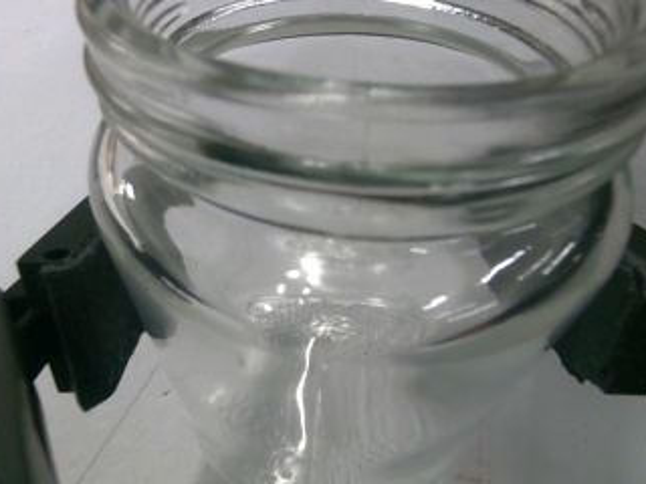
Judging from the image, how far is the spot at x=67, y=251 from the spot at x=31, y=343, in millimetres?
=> roughly 16 millimetres
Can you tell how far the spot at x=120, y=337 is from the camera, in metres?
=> roughly 0.083 metres
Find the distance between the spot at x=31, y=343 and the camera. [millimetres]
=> roughly 70 millimetres
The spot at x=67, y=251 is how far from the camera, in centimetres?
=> roughly 7.4 centimetres
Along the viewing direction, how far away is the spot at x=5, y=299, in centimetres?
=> roughly 6.8 centimetres
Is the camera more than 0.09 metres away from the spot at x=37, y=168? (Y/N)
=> Y
